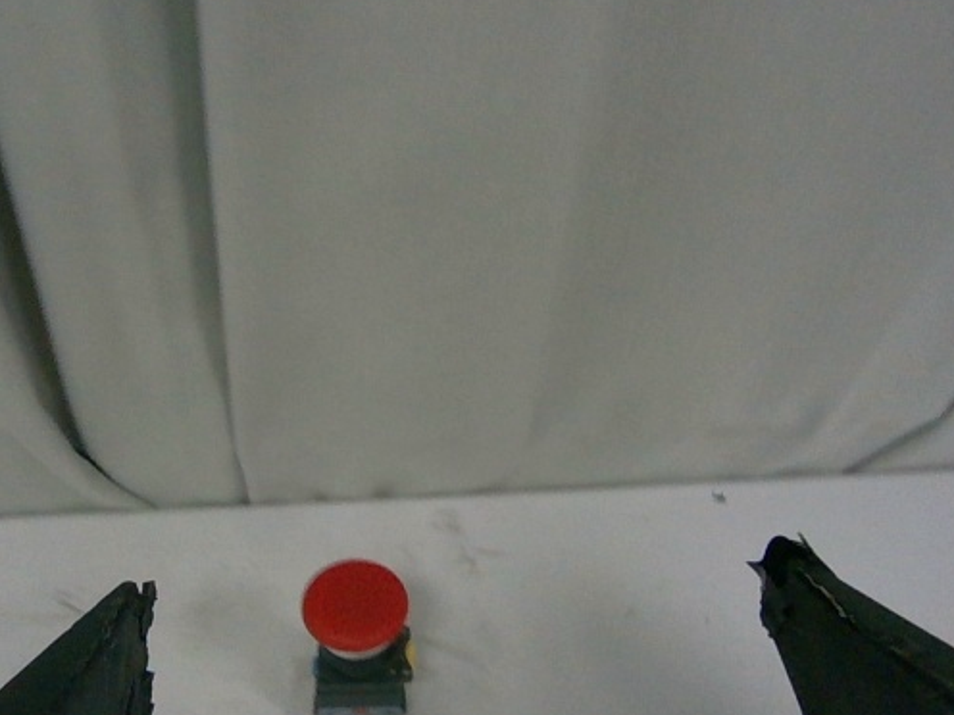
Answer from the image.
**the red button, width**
~0.037 metres

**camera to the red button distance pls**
~0.258 metres

